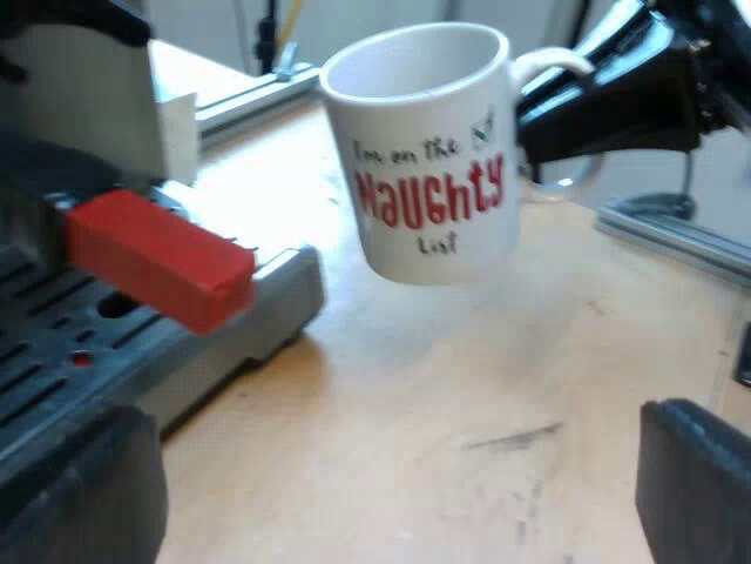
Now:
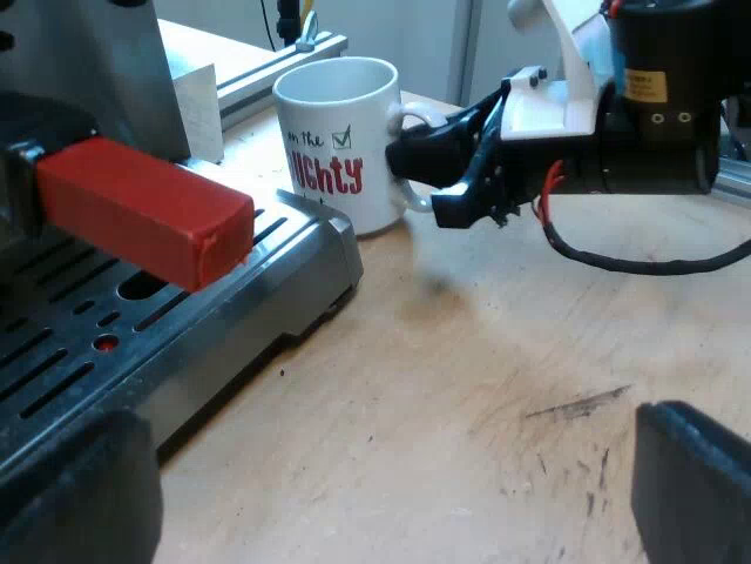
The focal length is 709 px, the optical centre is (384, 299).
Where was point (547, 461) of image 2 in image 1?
[486, 490]
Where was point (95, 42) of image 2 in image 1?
[88, 71]
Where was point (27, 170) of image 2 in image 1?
[61, 218]
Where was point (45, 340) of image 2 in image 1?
[20, 353]
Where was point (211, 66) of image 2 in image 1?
[193, 94]
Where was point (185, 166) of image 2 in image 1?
[163, 190]
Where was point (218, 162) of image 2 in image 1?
[190, 184]
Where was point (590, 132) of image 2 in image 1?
moved
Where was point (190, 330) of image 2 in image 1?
[162, 351]
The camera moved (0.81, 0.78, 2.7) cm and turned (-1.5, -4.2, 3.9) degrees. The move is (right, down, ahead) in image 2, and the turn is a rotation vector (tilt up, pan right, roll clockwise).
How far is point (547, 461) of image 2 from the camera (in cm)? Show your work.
In image 1: (486, 490)
Lens distortion: small
With the camera's turn undone = (486, 490) rotated by (1.5, 4.2, -3.9) degrees = (551, 464)
Parallax in x = 551 - 547 = 4 px, too small to triangulate
Depth by eye ≈ 34.6 cm
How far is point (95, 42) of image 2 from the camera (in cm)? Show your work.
In image 1: (88, 71)
Lens distortion: small
With the camera's turn undone = (88, 71) rotated by (1.5, 4.2, -3.9) degrees = (130, 76)
Parallax in x = 130 - 95 = 35 px
Pixels from centre = 130 - 384 = -254 px
Depth = (focal length * move right - pixels from centre * move ahead) / parallax = (709 * 0.81 - (-254) * 2.7) / 35 = (574.29 - (-685.8)) / 35 = 1260.09 / 35 = 36.0 cm
